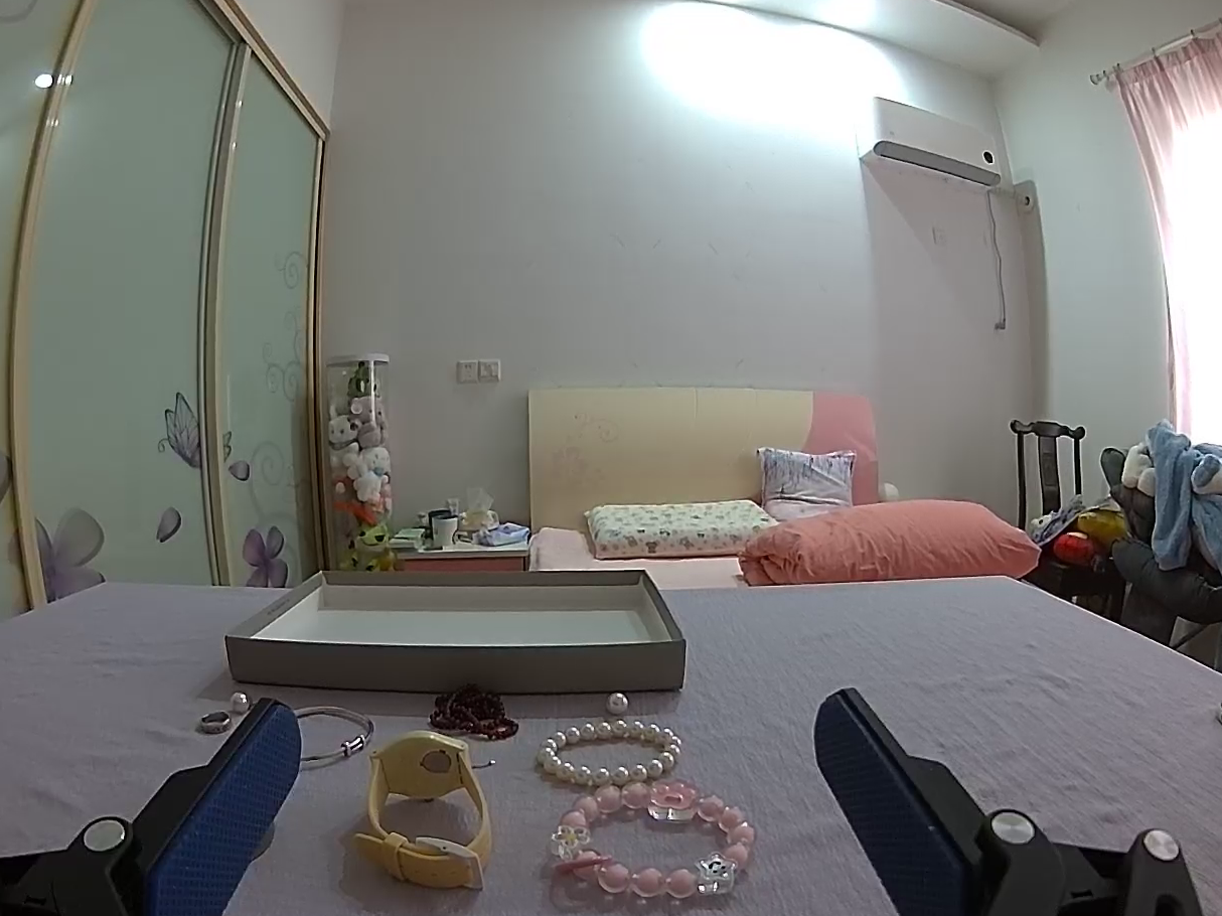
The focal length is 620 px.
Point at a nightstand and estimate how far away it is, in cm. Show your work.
Location: (472, 554)
Endpoints: (395, 557), (526, 557)
Apparent size = 526 - 395 = 131 px
True size ≈ 48.6 cm
Depth = focal length × true size / apparent size = 620 × 48.6 / 131 = 230.0 cm
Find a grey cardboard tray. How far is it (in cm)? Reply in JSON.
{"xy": [344, 613], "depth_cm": 58.0}
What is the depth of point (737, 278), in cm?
243.8
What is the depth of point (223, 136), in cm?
144.0
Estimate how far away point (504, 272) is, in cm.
241.6
